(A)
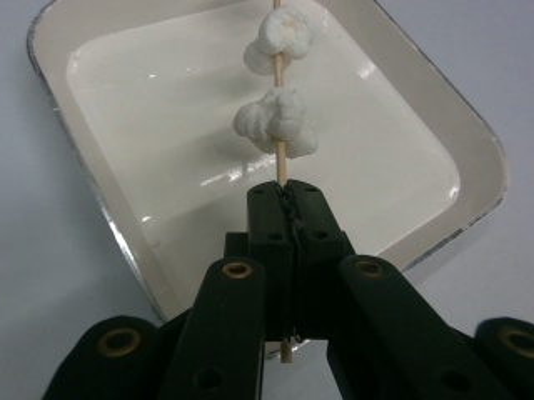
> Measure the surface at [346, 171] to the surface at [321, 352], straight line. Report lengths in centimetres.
7.1 centimetres
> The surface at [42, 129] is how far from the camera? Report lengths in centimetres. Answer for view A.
13.0 centimetres
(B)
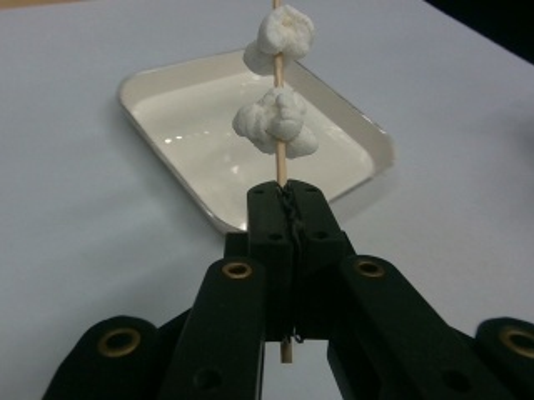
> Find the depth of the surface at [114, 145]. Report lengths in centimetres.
22.1 centimetres
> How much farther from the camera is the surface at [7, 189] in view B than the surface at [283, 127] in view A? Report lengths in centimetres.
9.2 centimetres
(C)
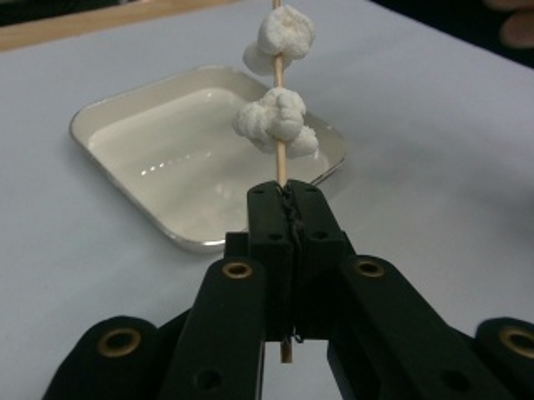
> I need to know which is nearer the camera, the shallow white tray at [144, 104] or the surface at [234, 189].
the surface at [234, 189]
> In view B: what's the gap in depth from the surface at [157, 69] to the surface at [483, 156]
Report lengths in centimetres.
6.0 centimetres
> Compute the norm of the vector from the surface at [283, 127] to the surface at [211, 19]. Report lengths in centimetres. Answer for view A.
10.7 centimetres
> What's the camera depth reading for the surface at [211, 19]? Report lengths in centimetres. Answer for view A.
17.0 centimetres
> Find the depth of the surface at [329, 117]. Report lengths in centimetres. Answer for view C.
31.6 centimetres
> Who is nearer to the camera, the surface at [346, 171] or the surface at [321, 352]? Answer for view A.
the surface at [321, 352]
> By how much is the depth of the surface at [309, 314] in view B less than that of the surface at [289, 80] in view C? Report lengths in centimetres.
27.1 centimetres
